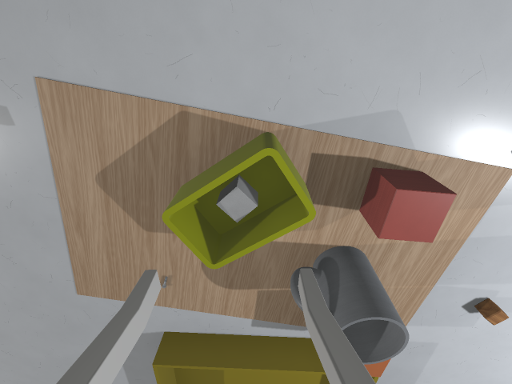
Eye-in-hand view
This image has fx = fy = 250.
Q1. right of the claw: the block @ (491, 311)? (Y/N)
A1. Y

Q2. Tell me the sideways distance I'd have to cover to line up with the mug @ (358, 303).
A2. 103 millimeters to the right

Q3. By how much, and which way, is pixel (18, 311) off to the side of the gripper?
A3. 320 millimeters to the left

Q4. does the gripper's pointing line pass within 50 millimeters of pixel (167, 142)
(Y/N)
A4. N

